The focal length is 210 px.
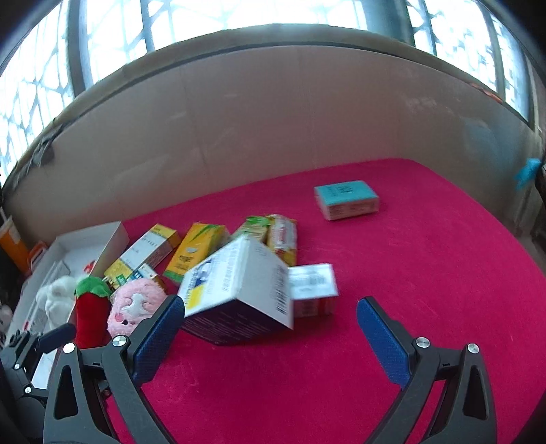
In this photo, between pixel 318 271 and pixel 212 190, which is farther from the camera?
pixel 212 190

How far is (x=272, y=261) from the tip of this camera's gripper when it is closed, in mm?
25

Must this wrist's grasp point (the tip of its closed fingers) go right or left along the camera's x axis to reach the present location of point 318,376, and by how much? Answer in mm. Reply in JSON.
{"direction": "right", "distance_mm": 36}

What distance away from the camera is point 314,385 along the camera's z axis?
0.125 meters

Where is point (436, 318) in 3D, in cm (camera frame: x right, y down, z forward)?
(15.2, 7.6, 13.6)

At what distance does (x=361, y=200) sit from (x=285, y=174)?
18.4 centimetres

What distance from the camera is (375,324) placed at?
0.084 metres

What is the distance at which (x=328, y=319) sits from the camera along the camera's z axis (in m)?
0.167

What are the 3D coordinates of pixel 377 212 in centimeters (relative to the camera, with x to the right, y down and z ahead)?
(14.9, -3.3, 26.3)

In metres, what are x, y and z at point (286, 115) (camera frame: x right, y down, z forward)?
(0.029, -0.209, 0.323)

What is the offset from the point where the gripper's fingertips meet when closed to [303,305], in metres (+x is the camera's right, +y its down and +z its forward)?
(0.025, 0.018, 0.029)

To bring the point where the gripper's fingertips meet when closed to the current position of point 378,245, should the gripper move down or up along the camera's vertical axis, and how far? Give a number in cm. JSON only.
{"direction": "up", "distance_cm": 2.5}

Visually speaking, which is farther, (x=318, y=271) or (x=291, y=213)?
(x=291, y=213)

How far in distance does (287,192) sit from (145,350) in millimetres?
310

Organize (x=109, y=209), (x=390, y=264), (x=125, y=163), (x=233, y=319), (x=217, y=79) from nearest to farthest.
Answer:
(x=233, y=319) → (x=390, y=264) → (x=217, y=79) → (x=125, y=163) → (x=109, y=209)

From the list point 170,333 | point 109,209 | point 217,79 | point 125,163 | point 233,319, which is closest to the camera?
point 170,333

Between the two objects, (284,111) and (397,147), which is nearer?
(284,111)

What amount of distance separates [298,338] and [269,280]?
0.068 metres

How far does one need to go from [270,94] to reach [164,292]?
1.084 ft

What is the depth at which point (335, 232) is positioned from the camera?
247 mm

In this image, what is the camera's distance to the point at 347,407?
10.6 cm

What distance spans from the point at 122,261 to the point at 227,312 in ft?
0.713

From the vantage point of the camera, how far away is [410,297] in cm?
16.1

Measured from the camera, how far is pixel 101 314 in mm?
168

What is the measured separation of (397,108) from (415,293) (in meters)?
0.391

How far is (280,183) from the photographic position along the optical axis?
0.369 metres

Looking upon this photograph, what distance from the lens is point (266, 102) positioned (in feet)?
0.996
